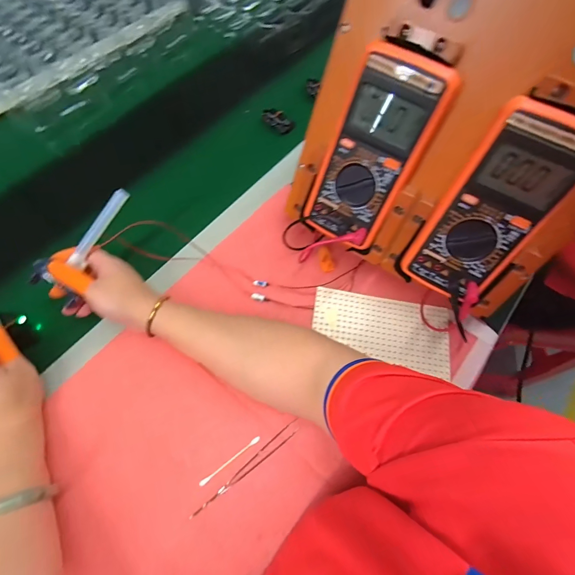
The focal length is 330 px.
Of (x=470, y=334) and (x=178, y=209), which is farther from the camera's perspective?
(x=178, y=209)

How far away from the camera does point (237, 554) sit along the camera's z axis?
0.310 metres

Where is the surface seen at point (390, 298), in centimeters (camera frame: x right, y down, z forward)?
(13.3, 1.5, 42.5)

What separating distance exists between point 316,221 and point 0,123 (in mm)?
536

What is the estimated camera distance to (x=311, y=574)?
0.225 meters

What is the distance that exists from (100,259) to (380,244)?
0.313 metres

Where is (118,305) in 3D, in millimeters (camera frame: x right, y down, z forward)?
(-175, 19, 340)

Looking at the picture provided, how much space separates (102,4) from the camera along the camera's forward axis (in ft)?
2.026

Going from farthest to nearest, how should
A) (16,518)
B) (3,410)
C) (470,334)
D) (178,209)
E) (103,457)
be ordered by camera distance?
(178,209), (470,334), (103,457), (3,410), (16,518)

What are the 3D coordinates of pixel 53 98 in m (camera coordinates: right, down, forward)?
(-0.379, -0.307, 0.530)

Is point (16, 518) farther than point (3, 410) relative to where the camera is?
No

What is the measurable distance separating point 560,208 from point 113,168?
671mm

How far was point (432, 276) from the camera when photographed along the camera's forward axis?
35.5 centimetres

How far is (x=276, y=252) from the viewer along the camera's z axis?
438 millimetres

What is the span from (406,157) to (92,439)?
423 millimetres

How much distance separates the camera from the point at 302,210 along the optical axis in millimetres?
388

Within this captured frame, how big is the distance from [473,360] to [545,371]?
0.622 m

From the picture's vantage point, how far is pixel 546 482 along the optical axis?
0.147 metres

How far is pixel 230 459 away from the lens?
1.112ft

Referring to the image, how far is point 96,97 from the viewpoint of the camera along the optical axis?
566mm

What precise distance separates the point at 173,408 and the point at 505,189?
15.42 inches

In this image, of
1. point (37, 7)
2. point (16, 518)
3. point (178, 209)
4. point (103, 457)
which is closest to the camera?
point (16, 518)

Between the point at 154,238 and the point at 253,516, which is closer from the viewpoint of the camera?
the point at 253,516
